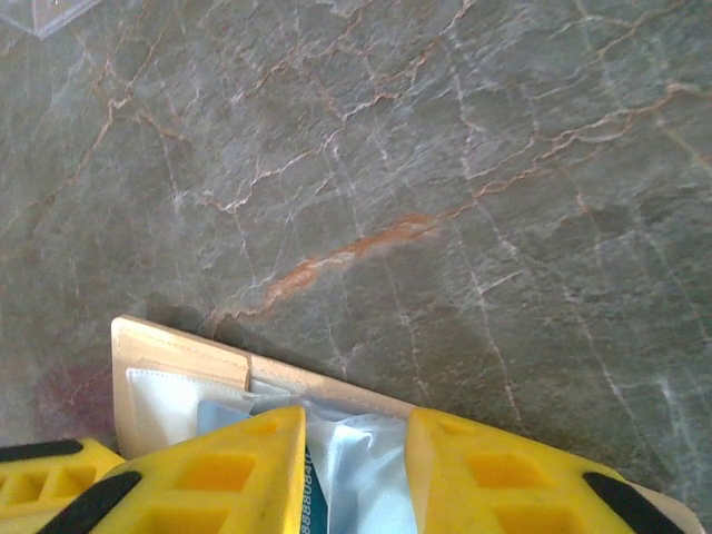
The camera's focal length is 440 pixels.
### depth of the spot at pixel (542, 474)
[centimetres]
6.5

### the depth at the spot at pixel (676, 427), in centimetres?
7.4

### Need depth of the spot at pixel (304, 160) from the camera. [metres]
0.115

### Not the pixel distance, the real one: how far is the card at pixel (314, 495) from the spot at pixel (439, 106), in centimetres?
9.3

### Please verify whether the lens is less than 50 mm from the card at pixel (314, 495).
Nope.

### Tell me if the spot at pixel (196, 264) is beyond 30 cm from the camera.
Nope.

